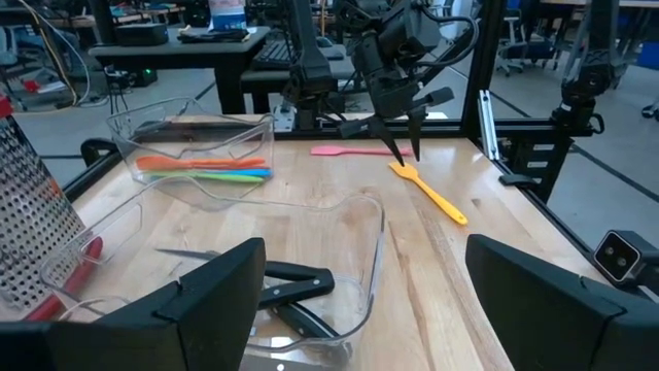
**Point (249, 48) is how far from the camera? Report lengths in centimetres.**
98.2 centimetres.

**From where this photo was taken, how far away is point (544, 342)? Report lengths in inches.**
2.9 inches.

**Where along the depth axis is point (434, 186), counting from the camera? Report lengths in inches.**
21.6 inches.

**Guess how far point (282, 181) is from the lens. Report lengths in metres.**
0.567 metres.

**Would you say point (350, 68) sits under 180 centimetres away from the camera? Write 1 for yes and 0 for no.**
1

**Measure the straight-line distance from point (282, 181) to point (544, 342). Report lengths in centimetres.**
51.3 centimetres.

